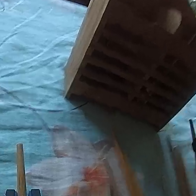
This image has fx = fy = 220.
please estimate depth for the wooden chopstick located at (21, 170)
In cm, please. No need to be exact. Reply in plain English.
The distance between the camera and the wooden chopstick located at (21, 170) comes out to 13 cm.

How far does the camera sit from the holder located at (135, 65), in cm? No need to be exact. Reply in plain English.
The holder located at (135, 65) appears at a camera distance of 22 cm.

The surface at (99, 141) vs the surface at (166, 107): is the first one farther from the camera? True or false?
false

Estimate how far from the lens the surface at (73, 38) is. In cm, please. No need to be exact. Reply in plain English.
The estimated depth of the surface at (73, 38) from the camera is 35 cm.

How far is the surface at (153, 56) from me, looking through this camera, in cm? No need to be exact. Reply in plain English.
From where the picture was taken, the surface at (153, 56) is about 21 cm away.

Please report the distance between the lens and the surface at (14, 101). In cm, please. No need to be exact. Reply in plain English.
From the lens, the surface at (14, 101) is about 19 cm away.

